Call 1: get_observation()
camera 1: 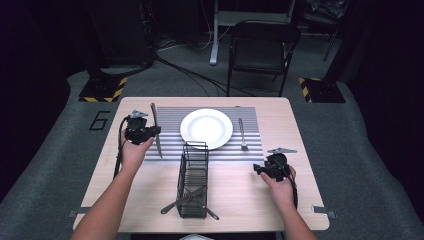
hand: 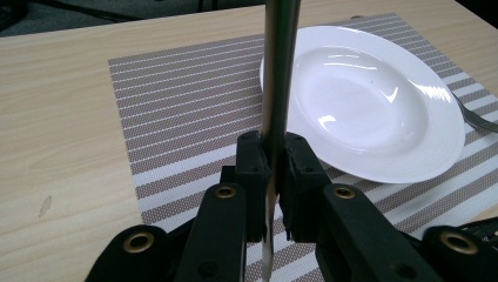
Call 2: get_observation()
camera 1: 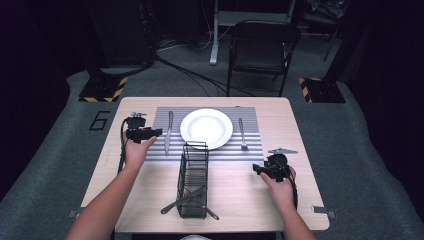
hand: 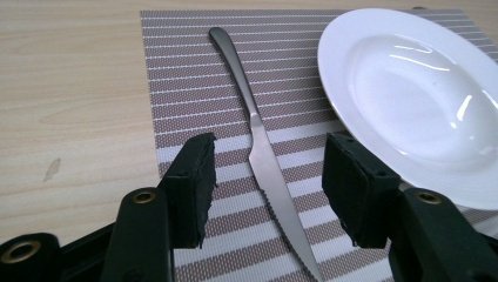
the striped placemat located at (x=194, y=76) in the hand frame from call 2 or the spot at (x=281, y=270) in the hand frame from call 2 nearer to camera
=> the spot at (x=281, y=270) in the hand frame from call 2
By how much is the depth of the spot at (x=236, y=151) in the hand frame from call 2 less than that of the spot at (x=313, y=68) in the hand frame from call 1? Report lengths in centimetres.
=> 10.7 cm
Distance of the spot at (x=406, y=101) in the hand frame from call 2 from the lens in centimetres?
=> about 24.8 cm
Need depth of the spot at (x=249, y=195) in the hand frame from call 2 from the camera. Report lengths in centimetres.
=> about 17.9 cm
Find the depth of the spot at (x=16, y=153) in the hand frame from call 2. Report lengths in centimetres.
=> about 16.1 cm
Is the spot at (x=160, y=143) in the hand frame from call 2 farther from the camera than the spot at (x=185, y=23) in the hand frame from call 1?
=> no
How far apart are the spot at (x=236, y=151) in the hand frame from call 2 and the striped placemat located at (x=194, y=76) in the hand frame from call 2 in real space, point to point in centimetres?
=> about 7.9 cm
